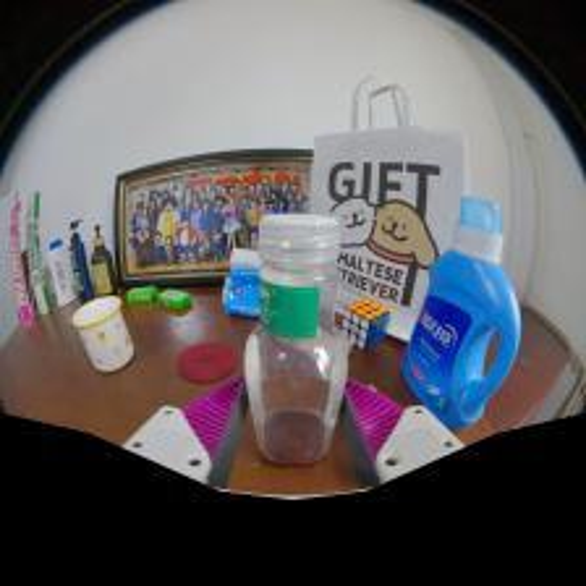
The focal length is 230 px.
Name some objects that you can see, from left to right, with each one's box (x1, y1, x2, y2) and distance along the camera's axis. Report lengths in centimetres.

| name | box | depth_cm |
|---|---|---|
| framed group photo | [115, 149, 311, 288] | 51.5 |
| green small box | [126, 285, 160, 303] | 45.7 |
| green small box | [157, 290, 191, 309] | 43.6 |
| red round coaster | [178, 343, 235, 385] | 29.1 |
| blue tissue pack | [222, 269, 262, 317] | 41.1 |
| white gift bag | [311, 78, 463, 340] | 29.4 |
| rubik's cube | [343, 301, 390, 348] | 31.6 |
| blue detergent bottle | [403, 196, 521, 429] | 16.2 |

